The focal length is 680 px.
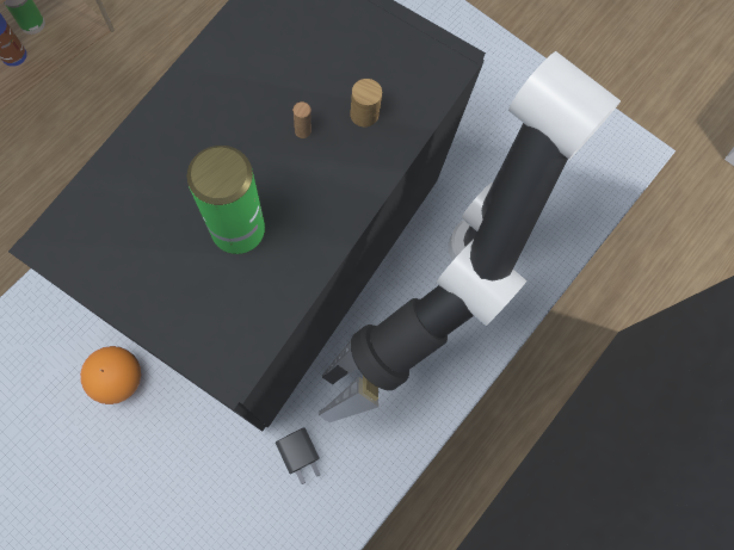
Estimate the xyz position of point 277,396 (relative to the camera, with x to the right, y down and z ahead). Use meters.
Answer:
(-0.109, 0.148, 0.824)

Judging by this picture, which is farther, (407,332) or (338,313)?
(338,313)

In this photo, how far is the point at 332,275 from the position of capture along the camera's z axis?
0.666m

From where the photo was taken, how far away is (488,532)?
4.685 feet

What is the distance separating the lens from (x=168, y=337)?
25.12 inches

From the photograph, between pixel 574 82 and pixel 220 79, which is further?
pixel 220 79

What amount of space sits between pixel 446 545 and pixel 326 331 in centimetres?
90.0

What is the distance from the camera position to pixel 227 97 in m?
0.714

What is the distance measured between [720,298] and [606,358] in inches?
17.44

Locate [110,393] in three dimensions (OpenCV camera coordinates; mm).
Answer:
(-332, 153, 871)

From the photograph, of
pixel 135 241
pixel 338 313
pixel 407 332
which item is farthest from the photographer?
pixel 338 313

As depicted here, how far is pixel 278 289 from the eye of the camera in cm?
65.8

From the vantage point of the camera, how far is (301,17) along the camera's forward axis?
0.748 m

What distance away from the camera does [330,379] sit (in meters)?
0.822

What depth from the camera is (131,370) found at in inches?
34.87

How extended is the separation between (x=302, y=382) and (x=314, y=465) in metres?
0.115

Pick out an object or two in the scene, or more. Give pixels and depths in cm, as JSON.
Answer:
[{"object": "can", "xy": [227, 198], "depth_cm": 54.0}, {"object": "cylinder", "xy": [302, 119], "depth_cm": 66.9}, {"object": "plug", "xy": [298, 452], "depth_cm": 90.0}]

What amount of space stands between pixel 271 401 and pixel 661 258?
134.6 centimetres
